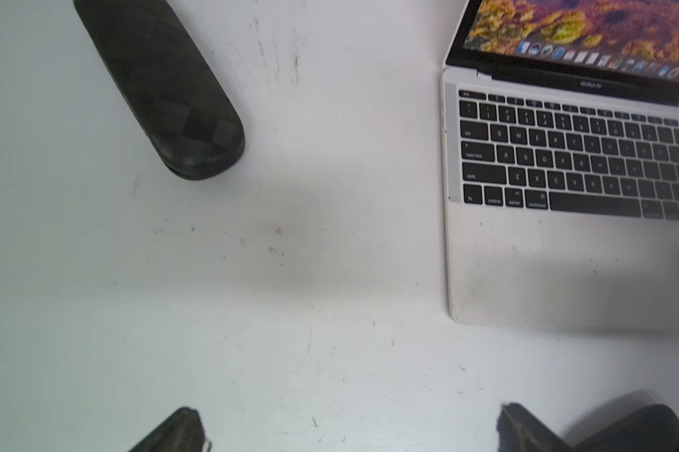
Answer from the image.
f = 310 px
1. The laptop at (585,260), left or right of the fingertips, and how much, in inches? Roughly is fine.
right by 8 inches
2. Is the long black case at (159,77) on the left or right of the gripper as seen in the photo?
left
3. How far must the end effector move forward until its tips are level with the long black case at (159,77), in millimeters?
171 millimeters
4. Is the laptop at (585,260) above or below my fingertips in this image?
above
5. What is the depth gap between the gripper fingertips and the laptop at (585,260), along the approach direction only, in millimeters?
169 millimeters
